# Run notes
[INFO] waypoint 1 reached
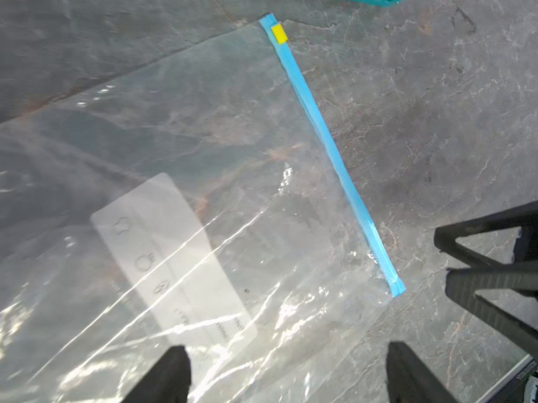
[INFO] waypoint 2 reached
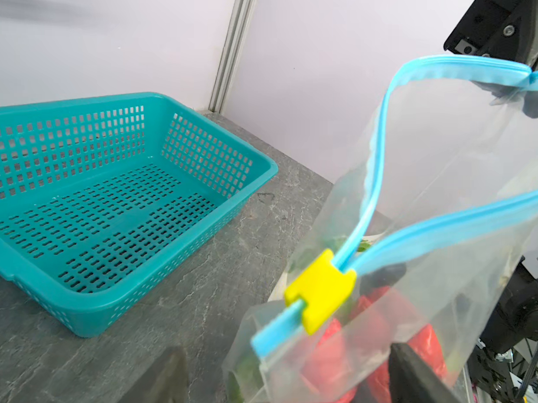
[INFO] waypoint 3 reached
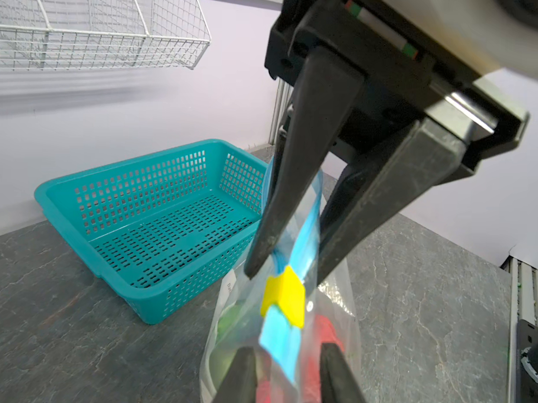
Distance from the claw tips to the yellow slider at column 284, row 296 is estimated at 2.3 cm.
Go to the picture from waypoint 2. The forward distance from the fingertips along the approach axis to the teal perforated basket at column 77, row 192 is 30.9 cm.
